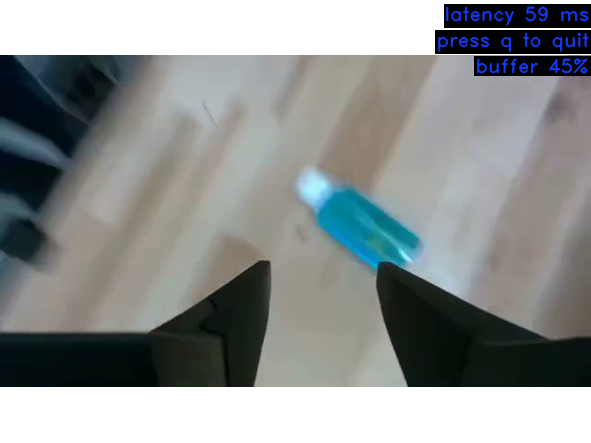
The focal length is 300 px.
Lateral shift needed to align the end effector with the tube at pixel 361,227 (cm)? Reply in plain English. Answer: My estimate is 3.3 centimeters right.
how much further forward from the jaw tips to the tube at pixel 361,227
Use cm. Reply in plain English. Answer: Still 9.2 centimeters.
